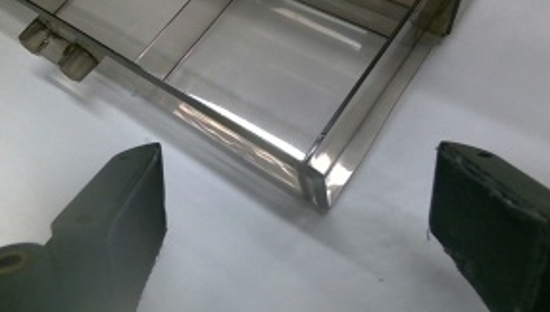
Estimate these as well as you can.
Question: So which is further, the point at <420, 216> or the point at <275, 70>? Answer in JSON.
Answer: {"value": "point at <275, 70>"}

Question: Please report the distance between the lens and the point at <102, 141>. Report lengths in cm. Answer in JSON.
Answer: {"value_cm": 15.0}

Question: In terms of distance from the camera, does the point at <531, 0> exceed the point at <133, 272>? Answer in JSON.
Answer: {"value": true}

